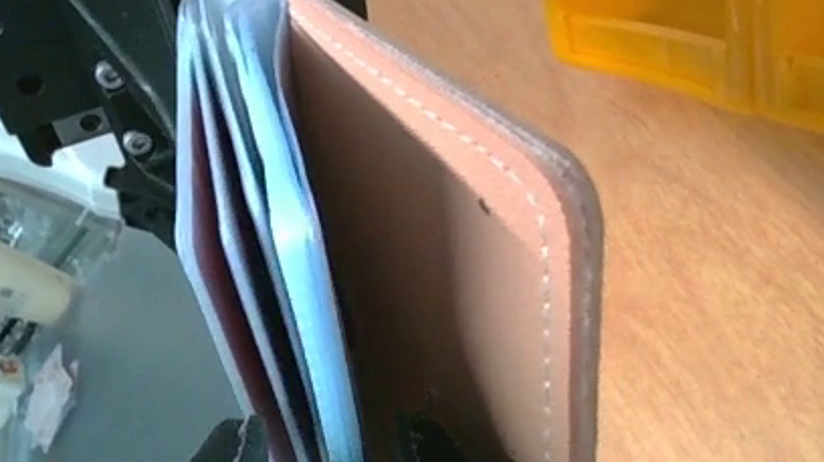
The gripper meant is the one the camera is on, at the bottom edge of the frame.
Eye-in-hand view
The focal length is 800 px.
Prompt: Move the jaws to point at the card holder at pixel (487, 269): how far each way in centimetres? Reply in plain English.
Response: Move 1.4 cm to the right and 3.3 cm up to align with the card holder at pixel (487, 269).

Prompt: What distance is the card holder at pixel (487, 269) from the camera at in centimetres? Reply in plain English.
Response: About 7.3 cm from the camera.

